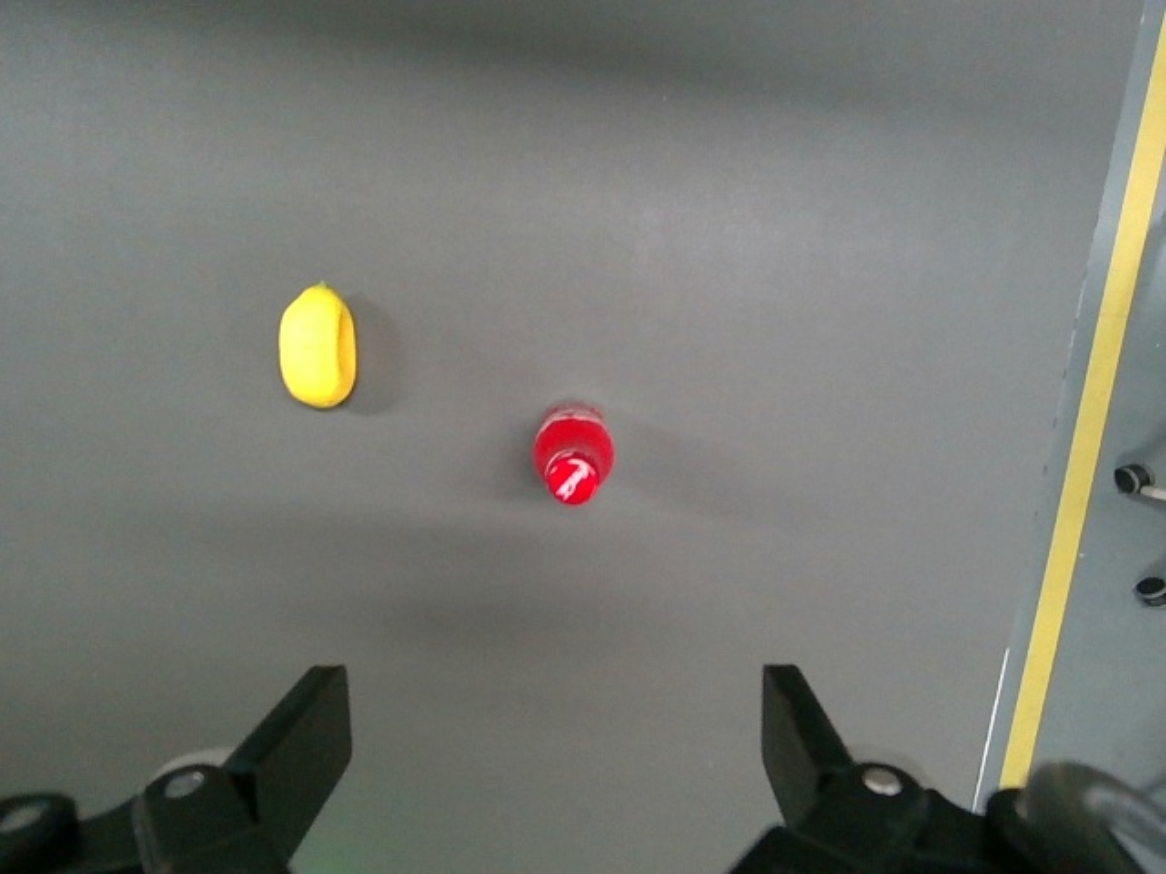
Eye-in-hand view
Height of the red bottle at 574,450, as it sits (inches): 7
